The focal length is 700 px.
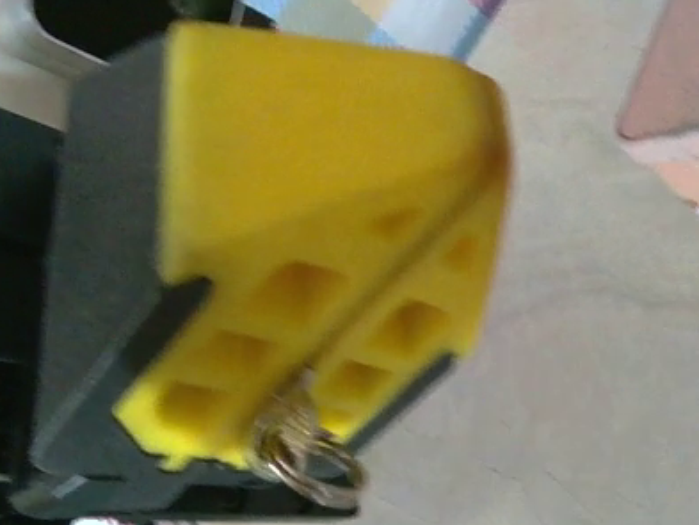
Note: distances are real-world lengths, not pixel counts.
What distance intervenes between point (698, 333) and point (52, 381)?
12.61 inches

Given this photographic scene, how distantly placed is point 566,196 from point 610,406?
168 mm

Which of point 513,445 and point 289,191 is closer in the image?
point 289,191

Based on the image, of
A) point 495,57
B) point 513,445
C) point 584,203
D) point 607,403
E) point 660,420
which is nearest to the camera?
point 660,420

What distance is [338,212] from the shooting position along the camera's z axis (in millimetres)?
75

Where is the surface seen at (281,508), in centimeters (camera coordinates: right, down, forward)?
(-1.3, 4.8, 13.5)

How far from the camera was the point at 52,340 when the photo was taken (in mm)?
92

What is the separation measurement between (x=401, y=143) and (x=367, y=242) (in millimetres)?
12

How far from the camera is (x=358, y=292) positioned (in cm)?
8.5

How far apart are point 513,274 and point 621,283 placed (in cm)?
9.3

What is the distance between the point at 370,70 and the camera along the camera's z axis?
0.082 m

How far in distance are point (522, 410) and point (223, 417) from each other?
13.08 inches

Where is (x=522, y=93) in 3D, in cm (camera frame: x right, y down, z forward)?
(14.3, -13.9, 58.7)

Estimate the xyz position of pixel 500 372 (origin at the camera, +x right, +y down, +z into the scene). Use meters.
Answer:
(0.095, 0.069, 0.430)

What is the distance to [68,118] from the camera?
107 millimetres

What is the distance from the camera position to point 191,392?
0.093m

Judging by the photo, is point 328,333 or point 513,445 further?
point 513,445

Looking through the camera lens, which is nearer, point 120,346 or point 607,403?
point 120,346

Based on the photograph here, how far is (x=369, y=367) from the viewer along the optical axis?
10.2cm

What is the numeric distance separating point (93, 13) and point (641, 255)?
1.082 feet

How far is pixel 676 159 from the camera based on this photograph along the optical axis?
307 mm

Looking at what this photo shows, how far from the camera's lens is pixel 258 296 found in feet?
0.271

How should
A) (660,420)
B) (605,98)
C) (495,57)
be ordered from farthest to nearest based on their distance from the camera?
(495,57)
(605,98)
(660,420)
